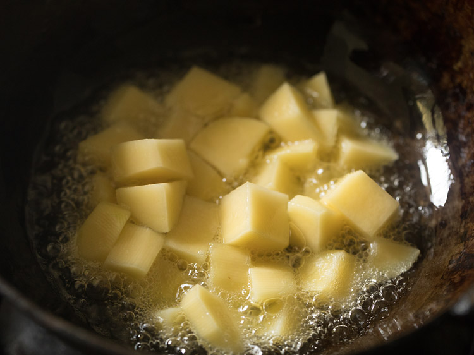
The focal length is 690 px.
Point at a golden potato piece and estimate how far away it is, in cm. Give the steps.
Position in the image: (150, 162)
Edges: (112, 163), (188, 160)
Apparent span = sqrt((188 - 112)**2 + (163 - 160)**2) = 76 px
True span ~ 3.0 cm
Distance = focal length * true span / apparent span = 690 * 3.0 / 76 = 27.2 cm
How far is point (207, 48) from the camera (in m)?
0.33
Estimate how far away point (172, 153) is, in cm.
27.1
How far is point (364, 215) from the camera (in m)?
0.27
